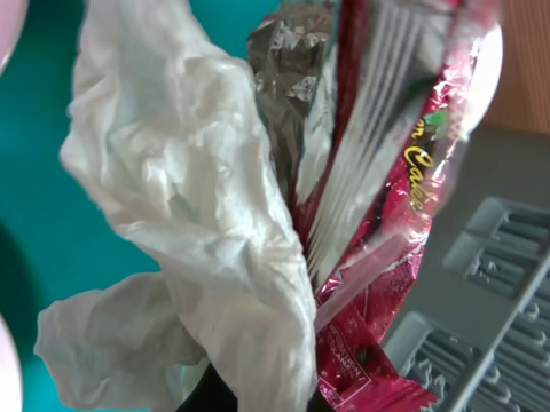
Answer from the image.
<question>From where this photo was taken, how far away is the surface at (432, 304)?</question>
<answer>about 23.9 cm</answer>
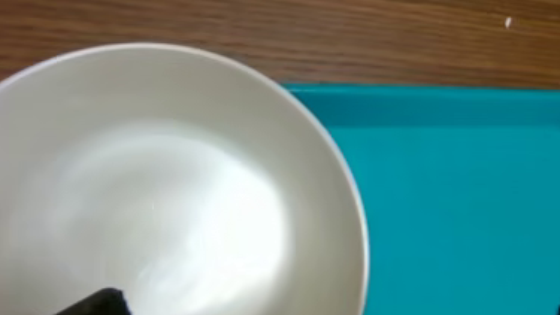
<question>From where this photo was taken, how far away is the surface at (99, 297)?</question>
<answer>about 9.2 cm</answer>
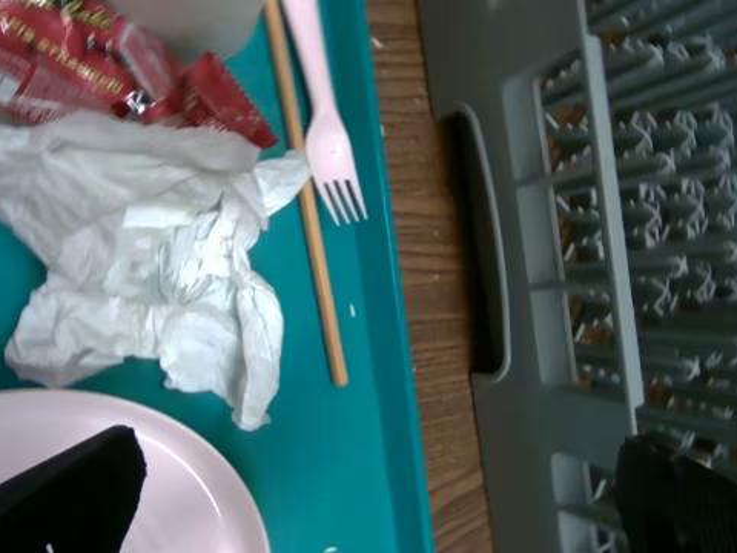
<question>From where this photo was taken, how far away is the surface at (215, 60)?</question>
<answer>about 18.9 cm</answer>
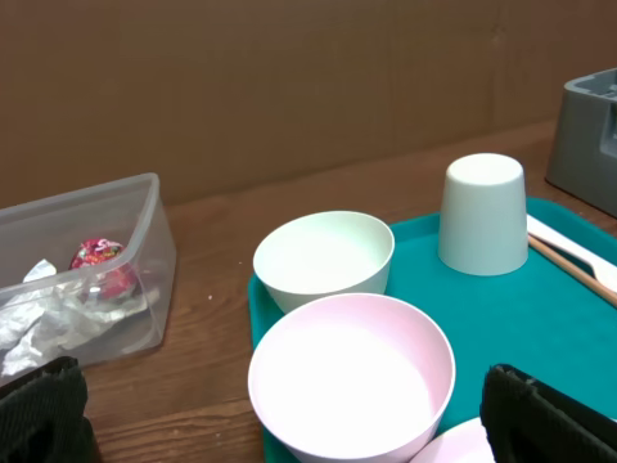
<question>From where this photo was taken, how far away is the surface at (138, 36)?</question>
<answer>about 50.2 cm</answer>
